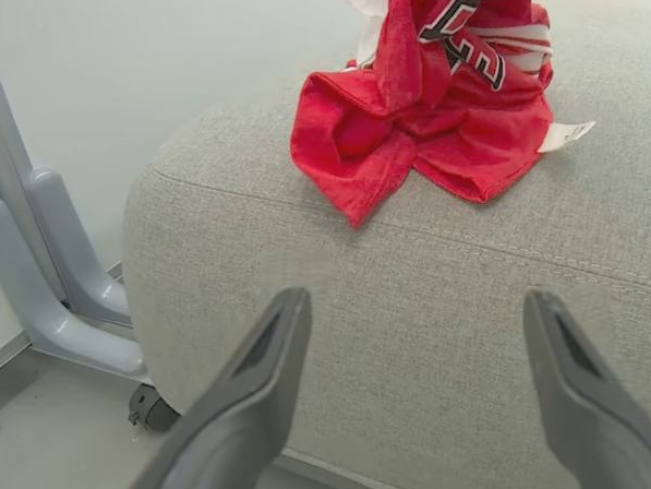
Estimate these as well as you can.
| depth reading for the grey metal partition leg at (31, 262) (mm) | 598 |
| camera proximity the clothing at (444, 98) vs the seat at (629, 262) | seat |
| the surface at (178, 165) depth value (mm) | 395 |
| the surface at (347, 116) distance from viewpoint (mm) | 316 |
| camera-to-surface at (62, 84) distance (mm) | 609 |
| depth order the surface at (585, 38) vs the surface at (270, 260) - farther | surface at (585, 38) |
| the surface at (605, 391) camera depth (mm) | 78 |
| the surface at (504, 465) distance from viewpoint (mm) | 309 |
